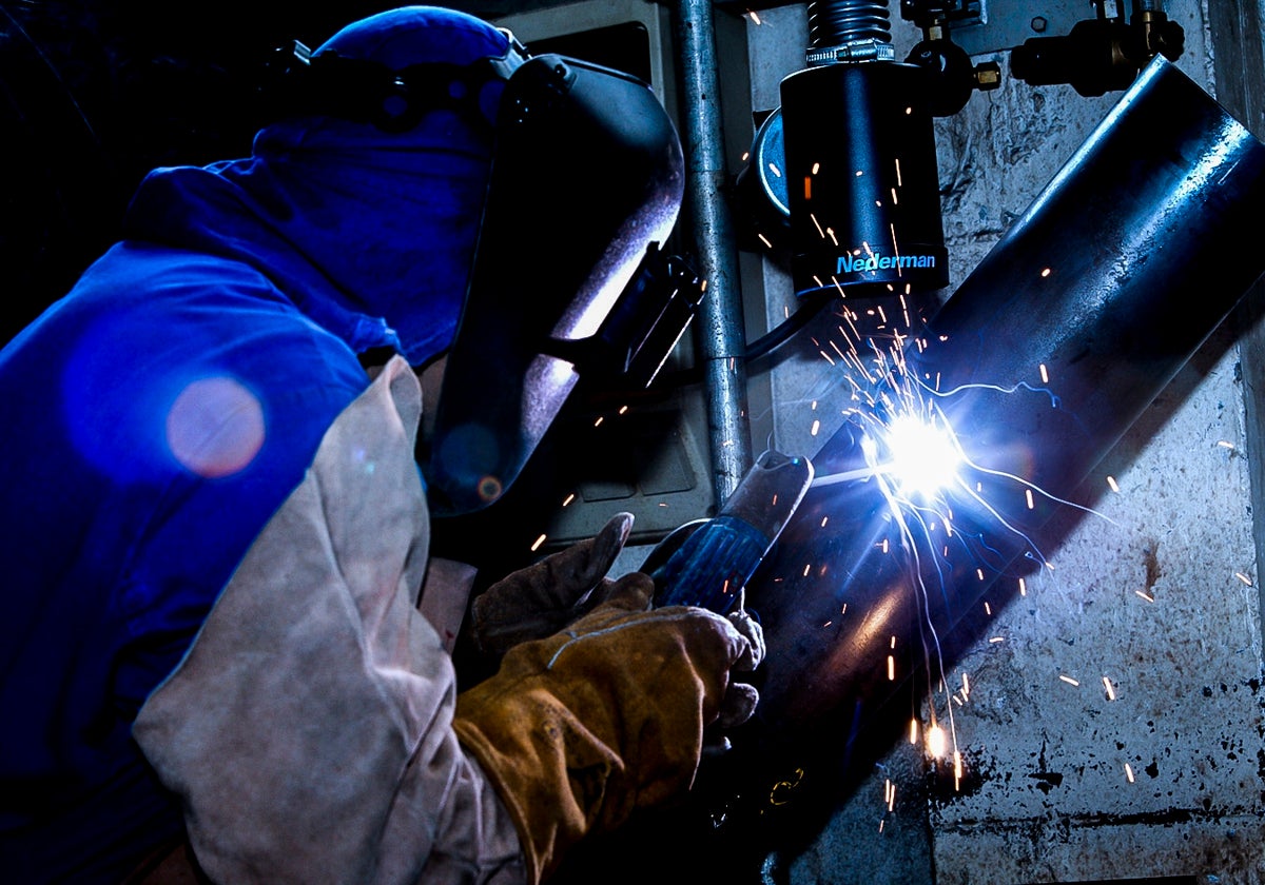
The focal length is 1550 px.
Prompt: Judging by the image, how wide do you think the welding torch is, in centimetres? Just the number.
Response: 5

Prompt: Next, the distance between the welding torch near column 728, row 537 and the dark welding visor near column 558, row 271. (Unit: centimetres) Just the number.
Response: 23

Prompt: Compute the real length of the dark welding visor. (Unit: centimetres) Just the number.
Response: 30

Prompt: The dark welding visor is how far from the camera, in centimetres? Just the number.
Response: 101

